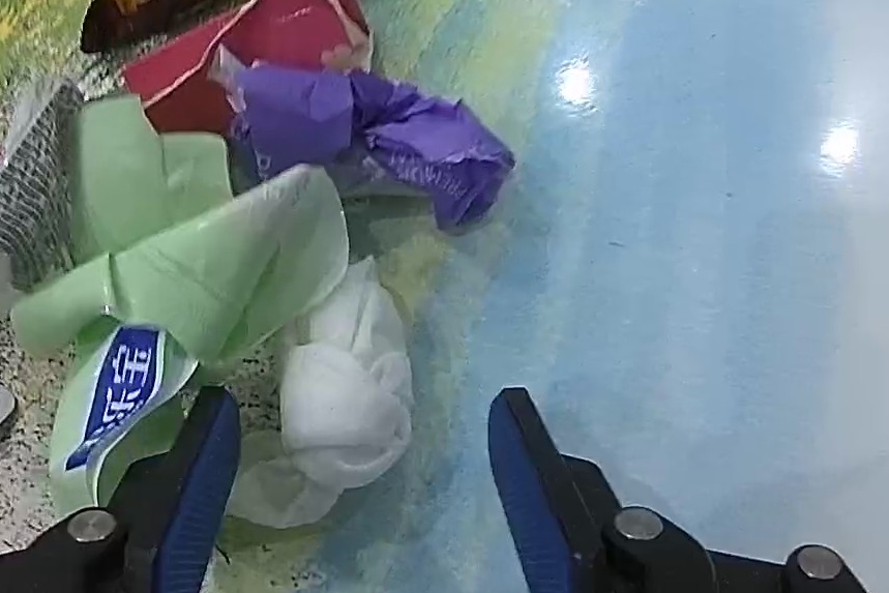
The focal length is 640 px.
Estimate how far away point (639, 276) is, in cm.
14.4
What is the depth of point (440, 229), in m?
0.161
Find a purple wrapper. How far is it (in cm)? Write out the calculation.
Position in the image: (342, 122)
Edge pixels: (238, 102), (505, 178)
Size in pixels = sqrt((505 - 238)^2 + (178 - 102)^2) = 278 px
Physical size ≈ 6.4 cm
Distance = focal length * physical size / size in pixels = 640 * 6.4 / 278 = 14.7 cm
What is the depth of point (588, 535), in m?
0.074
